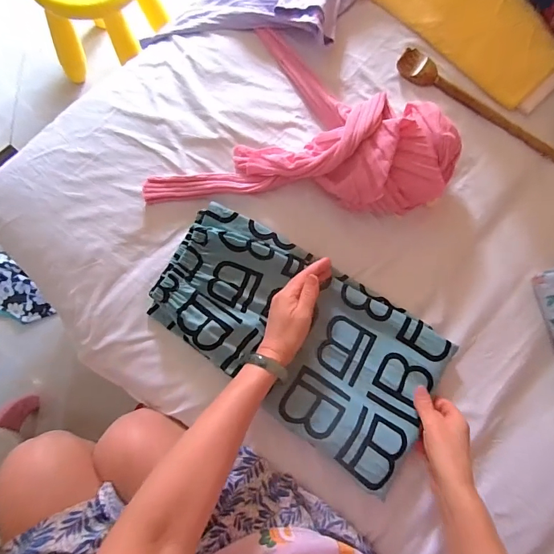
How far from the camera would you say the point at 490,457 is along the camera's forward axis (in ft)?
1.73

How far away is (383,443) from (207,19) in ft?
2.30

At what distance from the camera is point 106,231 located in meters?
0.55

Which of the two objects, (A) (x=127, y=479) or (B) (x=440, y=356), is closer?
(A) (x=127, y=479)

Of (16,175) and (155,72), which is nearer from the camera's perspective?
(16,175)

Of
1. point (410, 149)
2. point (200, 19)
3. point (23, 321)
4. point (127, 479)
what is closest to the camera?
point (127, 479)

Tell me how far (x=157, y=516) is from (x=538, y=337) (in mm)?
547

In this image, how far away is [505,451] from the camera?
531 mm

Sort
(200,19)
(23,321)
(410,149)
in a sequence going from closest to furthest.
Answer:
(410,149), (200,19), (23,321)

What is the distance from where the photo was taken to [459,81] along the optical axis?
59.5 centimetres

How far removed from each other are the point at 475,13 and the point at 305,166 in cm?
37.1

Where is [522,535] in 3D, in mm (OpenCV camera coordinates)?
(324, 342, 504)

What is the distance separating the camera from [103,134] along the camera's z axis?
580 millimetres

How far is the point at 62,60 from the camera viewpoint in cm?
104.8

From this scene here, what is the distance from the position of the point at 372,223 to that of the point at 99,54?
104.3 cm

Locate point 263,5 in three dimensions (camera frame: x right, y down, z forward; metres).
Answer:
(-0.022, -0.441, 0.620)

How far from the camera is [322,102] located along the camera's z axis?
59.0 cm

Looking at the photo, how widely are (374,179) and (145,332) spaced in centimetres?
37.8

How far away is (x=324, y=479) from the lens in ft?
1.69

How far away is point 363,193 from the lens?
0.52 m

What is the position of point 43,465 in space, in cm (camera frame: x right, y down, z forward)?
(-26.9, 21.7, 43.8)

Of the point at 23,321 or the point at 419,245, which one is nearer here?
the point at 419,245

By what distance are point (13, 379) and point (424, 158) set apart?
108.7 centimetres
